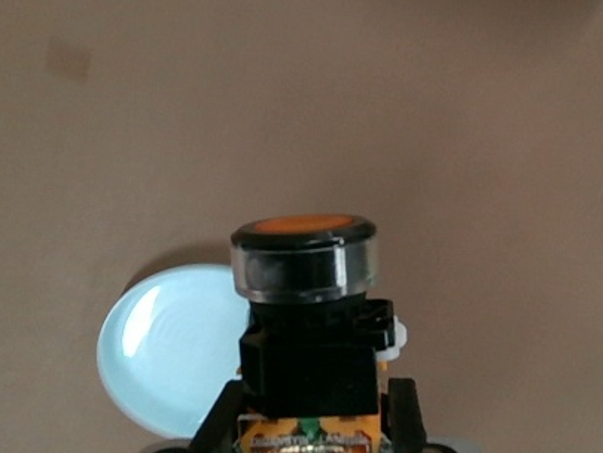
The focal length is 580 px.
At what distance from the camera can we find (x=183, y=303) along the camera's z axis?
51.5 cm

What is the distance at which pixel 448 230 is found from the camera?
0.48 m

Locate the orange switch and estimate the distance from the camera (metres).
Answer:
(305, 321), 0.137 metres

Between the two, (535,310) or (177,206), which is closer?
(177,206)

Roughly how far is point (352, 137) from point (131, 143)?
6.73 inches

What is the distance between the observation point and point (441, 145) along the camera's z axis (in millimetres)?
451

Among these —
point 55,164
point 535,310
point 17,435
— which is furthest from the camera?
point 17,435

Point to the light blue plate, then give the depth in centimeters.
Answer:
[167,349], 53.8 centimeters

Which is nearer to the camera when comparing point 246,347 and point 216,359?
point 246,347

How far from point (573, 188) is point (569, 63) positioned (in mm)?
106

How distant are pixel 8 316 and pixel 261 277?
0.47m

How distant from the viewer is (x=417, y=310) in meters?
0.52

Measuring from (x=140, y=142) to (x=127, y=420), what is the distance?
0.28 m

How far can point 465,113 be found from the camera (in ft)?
1.44

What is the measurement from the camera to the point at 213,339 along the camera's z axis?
53.2 cm

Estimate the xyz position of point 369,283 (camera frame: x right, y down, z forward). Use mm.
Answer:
(17, 14, 142)

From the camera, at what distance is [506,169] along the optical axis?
458mm

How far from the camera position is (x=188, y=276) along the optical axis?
19.76 inches

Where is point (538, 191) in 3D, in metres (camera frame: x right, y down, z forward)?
(0.198, -0.029, 0.466)
